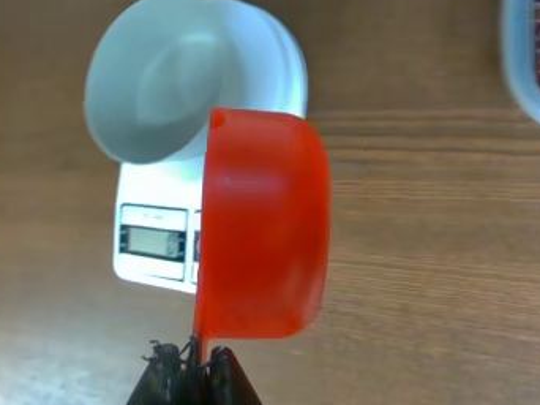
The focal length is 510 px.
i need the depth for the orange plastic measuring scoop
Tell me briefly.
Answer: It's 94 mm away.
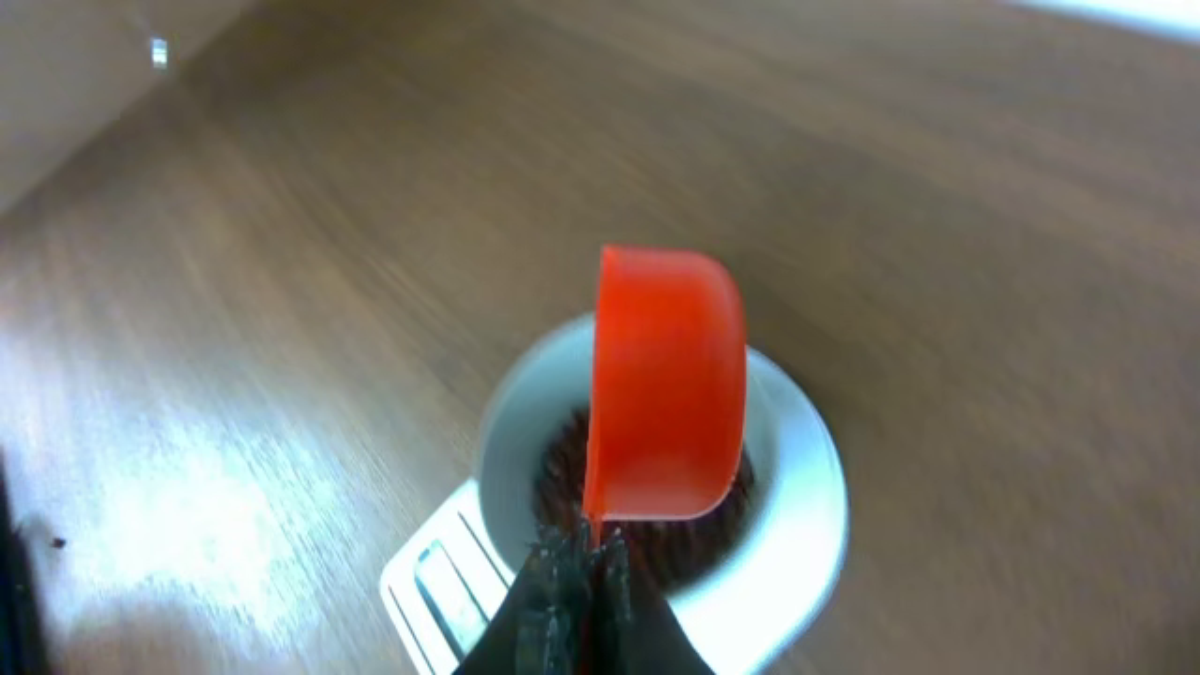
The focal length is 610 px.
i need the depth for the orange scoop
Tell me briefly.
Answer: It's 108 mm away.
